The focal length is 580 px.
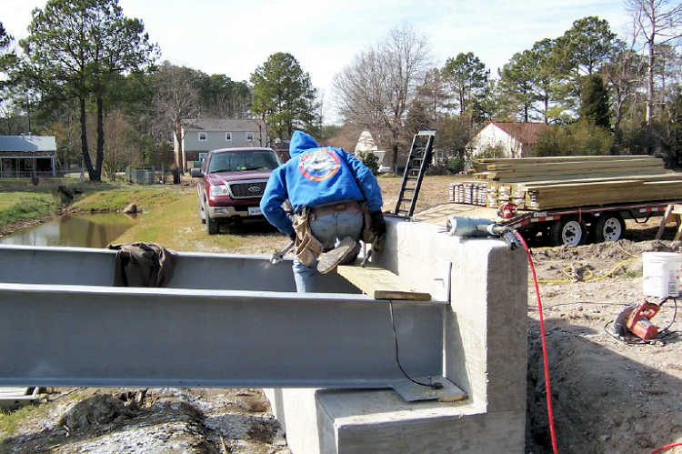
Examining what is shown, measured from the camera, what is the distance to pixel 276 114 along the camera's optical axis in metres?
69.5

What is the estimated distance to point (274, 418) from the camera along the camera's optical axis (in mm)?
5469

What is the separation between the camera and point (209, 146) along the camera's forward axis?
68438 millimetres

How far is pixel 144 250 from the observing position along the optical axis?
18.7 ft

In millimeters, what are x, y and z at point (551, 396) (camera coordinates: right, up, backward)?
(1599, -1284, -4430)

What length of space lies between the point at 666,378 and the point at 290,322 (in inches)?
103

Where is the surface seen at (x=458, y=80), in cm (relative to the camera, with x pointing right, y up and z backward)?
(1360, 1691, -6738)

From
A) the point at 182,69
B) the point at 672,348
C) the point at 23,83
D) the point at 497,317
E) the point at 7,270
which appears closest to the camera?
the point at 497,317

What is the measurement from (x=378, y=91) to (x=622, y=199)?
3254cm

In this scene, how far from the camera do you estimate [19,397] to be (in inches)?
215

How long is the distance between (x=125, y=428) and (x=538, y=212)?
30.6ft

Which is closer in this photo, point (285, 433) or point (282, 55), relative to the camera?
point (285, 433)

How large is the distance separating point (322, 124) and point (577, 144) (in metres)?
40.0

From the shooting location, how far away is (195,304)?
11.7ft

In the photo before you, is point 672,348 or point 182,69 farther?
point 182,69

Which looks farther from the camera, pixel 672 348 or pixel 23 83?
pixel 23 83

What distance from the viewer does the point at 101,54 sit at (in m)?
41.9

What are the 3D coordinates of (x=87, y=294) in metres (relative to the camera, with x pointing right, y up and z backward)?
(-1.49, -0.39, -3.42)

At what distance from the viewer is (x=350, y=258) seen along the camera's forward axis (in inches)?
204

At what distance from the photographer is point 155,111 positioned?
6806cm

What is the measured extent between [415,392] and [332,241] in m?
1.64

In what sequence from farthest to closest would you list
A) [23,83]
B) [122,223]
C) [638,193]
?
[23,83] > [122,223] > [638,193]

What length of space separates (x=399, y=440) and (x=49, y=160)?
62.6 meters
